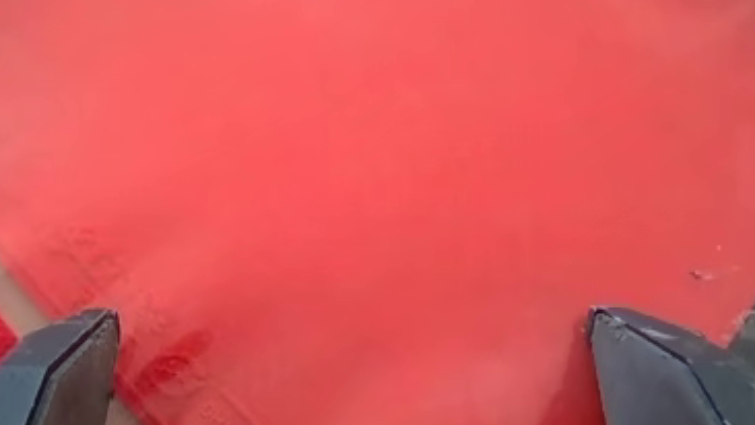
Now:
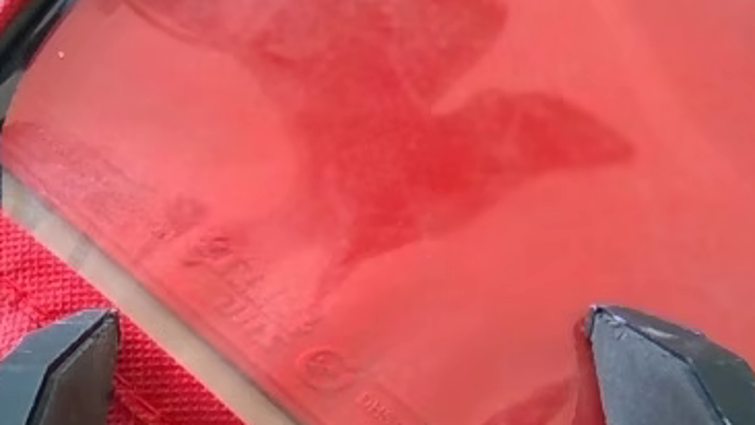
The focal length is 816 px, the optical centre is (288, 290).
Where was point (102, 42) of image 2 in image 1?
[11, 4]
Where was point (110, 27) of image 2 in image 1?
out of view
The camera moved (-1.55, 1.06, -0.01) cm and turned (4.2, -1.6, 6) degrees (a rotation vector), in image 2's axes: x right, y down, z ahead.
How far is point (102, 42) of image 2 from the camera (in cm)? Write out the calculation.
In image 1: (11, 4)
Lens distortion: small
Without the rotation = (11, 4) rotated by (-4.2, 1.6, -6) degrees = (17, 100)
Parallax in x = 17 − 102 = -85 px
Pixels from centre = 17 − 288 = -271 px
Depth = (focal length × move right − pixels from centre × move ahead) / parallax = (816 × (-1.55) − (-271) × (-0.01)) / (-85) = (-1264.8 − 2.71) / (-85) = -1267.51 / (-85) = 14.9 cm
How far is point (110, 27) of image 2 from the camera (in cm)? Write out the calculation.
In image 1: out of view, so can't triangulate
Estimated depth ≈ 15.0 cm
